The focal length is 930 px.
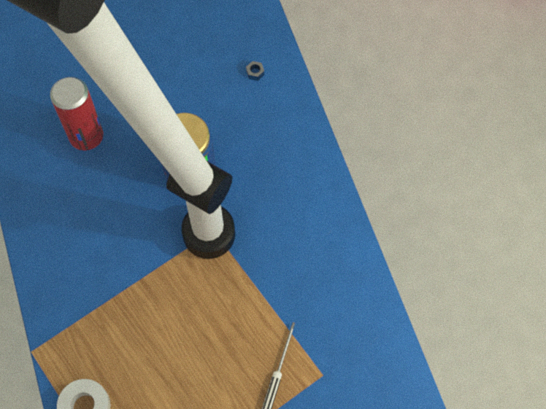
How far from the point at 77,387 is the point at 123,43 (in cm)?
63.1

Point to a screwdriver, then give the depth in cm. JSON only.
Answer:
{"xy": [274, 383], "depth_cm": 125.0}

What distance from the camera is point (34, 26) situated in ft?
4.928

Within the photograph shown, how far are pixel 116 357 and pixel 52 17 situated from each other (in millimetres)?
734

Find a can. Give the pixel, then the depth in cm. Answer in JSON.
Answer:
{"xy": [77, 113], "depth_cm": 130.5}

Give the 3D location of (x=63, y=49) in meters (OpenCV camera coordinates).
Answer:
(-0.336, -0.248, 1.484)

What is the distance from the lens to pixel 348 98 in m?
2.273

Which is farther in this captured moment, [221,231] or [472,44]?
[472,44]

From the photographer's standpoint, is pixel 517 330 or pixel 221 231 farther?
pixel 517 330

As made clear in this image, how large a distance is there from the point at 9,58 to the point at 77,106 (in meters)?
0.256

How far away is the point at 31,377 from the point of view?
199.7 centimetres

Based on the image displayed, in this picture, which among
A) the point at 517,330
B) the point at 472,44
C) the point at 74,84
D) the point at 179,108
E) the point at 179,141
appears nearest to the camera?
the point at 179,141

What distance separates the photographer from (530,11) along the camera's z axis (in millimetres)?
2374

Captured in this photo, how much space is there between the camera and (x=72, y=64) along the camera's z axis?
4.831ft

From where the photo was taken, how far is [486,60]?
2314mm

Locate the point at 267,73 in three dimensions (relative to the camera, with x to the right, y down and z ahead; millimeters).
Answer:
(-9, -206, 1463)

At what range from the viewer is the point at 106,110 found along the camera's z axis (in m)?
1.438

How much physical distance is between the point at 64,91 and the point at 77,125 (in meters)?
0.057

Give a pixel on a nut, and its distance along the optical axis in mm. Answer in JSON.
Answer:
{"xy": [253, 66], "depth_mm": 1461}

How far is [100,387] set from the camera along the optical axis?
1.242 metres
